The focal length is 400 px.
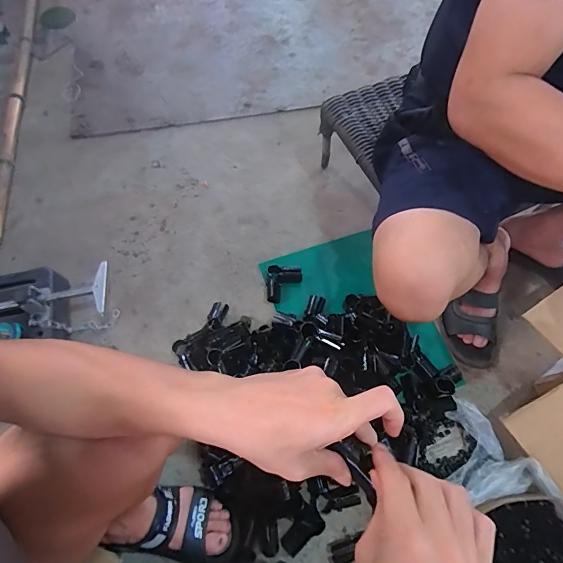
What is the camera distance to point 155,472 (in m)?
0.387

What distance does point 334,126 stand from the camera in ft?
2.776

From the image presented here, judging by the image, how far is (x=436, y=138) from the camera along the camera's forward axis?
0.637 metres

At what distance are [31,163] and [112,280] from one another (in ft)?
1.304

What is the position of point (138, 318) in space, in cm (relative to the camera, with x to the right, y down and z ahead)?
(-31.2, 8.1, 86.1)

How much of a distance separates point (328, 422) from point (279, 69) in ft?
3.772

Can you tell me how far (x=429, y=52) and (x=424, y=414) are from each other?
64.9cm

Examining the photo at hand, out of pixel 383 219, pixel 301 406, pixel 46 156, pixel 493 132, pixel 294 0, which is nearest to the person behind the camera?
pixel 301 406

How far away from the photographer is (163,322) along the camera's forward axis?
33.64 inches

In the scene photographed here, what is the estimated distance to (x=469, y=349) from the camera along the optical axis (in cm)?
83.3

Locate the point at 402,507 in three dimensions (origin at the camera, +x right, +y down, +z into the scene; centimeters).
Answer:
(8.2, 15.3, 26.9)

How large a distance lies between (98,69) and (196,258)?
69.2 centimetres

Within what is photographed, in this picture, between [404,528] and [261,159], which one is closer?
[404,528]

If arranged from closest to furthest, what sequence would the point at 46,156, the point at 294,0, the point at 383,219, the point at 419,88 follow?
the point at 383,219 < the point at 419,88 < the point at 46,156 < the point at 294,0

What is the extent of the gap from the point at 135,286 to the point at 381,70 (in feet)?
3.089

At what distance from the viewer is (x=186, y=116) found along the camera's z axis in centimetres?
108.8

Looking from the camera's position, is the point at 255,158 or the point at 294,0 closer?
the point at 255,158

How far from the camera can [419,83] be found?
0.739m

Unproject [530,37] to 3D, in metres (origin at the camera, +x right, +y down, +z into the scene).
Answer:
(0.274, -0.269, 0.435)

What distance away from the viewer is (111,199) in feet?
3.218

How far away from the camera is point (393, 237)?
1.747ft

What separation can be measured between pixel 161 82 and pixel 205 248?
1.777ft

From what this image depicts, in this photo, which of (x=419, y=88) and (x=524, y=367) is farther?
(x=524, y=367)
